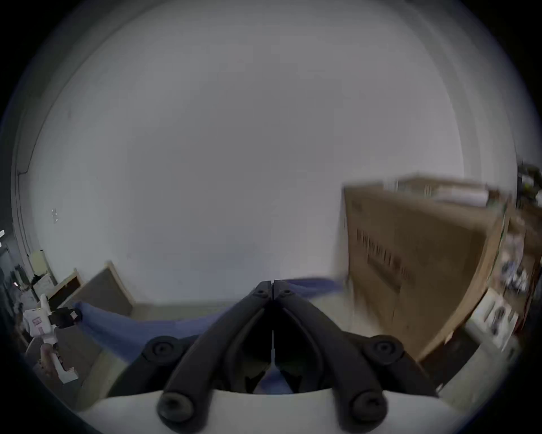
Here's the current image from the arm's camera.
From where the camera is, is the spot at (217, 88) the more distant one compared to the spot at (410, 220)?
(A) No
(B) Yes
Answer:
(B)
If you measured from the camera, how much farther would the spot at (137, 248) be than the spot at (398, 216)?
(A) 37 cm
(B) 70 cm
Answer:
(A)
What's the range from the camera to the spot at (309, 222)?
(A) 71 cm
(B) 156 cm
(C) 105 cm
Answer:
(A)
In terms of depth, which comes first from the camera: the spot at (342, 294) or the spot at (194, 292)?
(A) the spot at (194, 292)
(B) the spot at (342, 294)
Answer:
(B)
